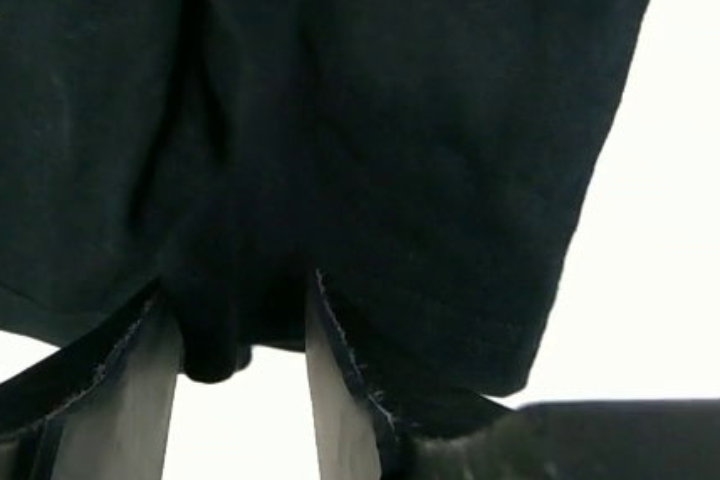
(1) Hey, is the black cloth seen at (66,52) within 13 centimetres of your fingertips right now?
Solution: yep
